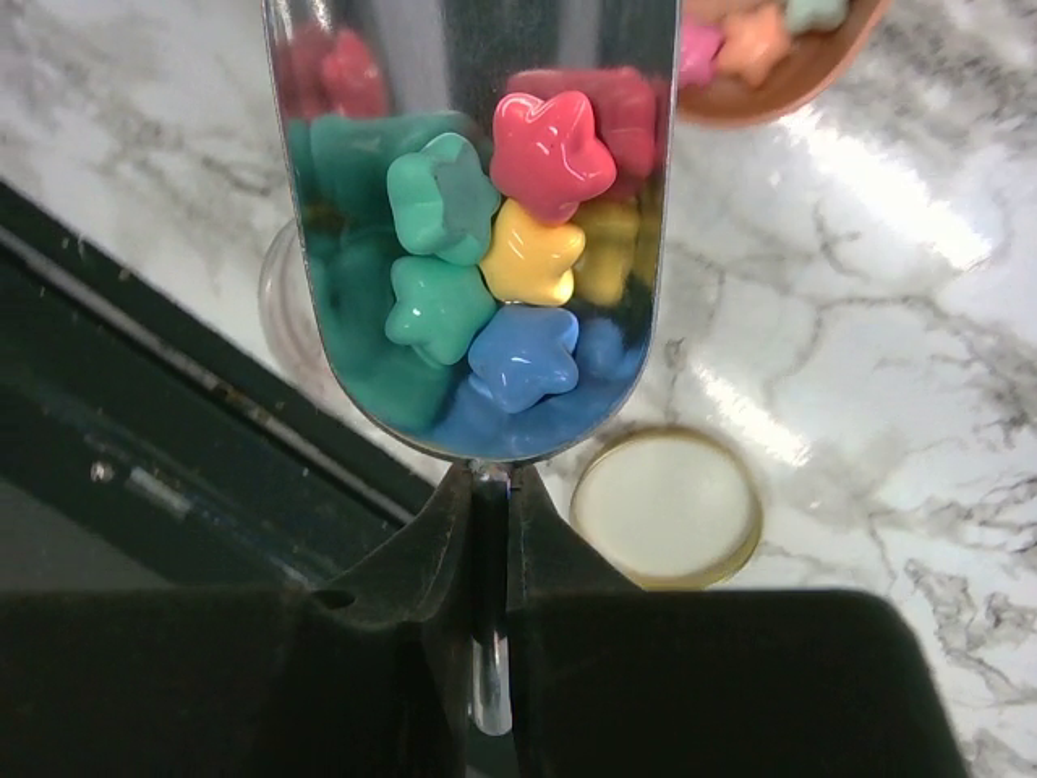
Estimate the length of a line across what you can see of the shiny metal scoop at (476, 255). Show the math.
Physical size ≈ 6.3 cm
Edge pixels: (303, 255), (658, 255)
Apparent size = 658 - 303 = 355 px
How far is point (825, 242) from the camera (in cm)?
23.5
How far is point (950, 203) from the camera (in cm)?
22.3
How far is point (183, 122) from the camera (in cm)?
25.5
